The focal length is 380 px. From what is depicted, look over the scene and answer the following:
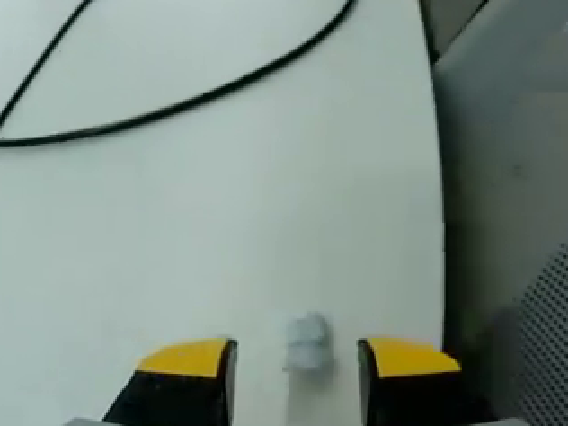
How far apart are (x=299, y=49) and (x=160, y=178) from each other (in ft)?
0.461

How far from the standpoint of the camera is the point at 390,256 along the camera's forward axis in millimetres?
202

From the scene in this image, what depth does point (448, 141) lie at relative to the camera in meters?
0.241

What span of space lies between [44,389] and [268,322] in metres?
0.141

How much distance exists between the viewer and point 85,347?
18.5 cm

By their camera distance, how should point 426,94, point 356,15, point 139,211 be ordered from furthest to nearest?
point 356,15, point 426,94, point 139,211

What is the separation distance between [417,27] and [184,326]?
0.287 meters

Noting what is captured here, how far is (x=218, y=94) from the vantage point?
0.253 m

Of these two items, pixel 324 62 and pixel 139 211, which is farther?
pixel 324 62

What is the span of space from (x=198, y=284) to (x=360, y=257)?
0.289 feet

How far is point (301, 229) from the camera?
0.691 feet

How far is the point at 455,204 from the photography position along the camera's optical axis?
0.228m

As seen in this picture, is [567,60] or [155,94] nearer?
[567,60]

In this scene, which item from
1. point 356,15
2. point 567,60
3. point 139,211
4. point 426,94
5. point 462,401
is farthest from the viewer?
point 356,15

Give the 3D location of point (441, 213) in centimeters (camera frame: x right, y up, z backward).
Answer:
(9.2, -0.1, -21.1)

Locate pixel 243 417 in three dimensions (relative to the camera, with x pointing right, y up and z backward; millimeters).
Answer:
(-20, -103, -170)

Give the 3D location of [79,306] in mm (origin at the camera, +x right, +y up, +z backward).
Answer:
(-118, -57, -194)

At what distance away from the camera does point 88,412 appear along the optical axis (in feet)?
0.554

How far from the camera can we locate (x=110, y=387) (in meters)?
0.176

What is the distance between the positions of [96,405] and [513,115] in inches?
11.32

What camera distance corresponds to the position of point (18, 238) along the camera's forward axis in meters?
0.212

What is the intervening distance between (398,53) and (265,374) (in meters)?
0.243

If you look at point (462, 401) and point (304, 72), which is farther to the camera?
point (304, 72)
